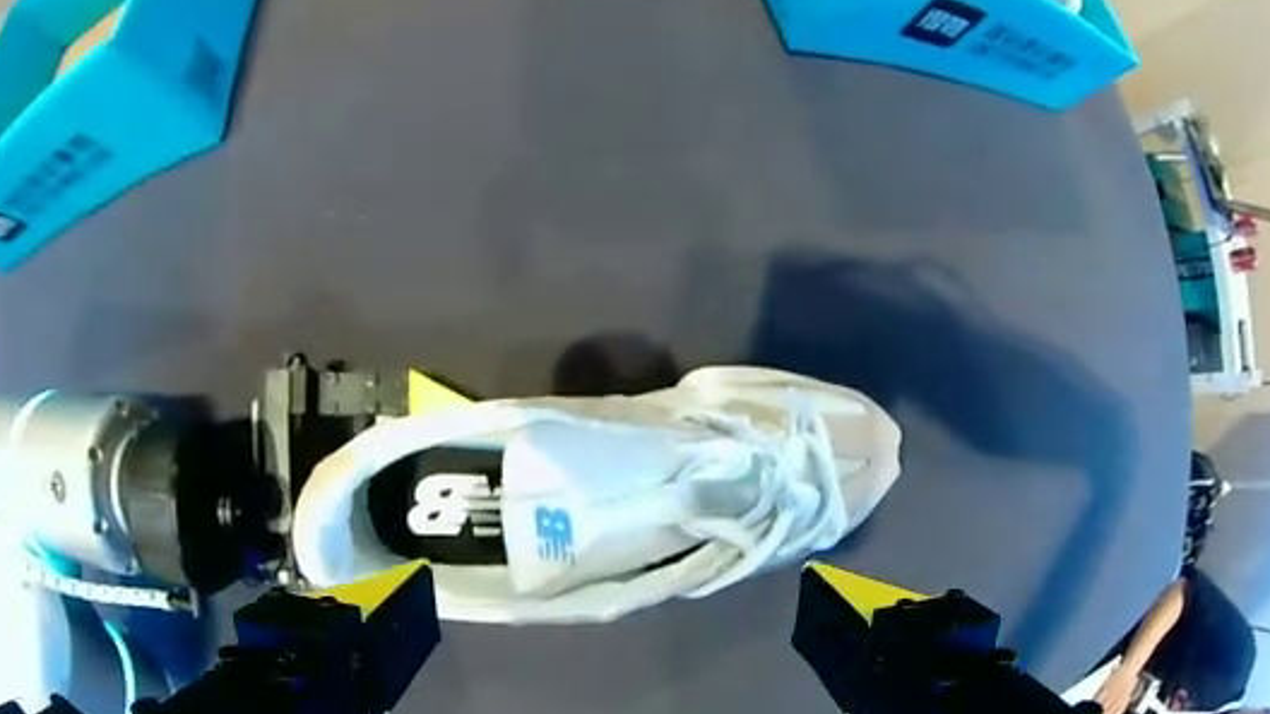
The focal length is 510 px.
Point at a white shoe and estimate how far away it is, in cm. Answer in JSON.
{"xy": [549, 506], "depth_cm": 17.7}
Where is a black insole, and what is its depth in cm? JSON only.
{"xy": [431, 503], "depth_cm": 22.0}
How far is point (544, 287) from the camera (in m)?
0.271
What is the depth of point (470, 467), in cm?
22.4
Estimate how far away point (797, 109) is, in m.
0.291
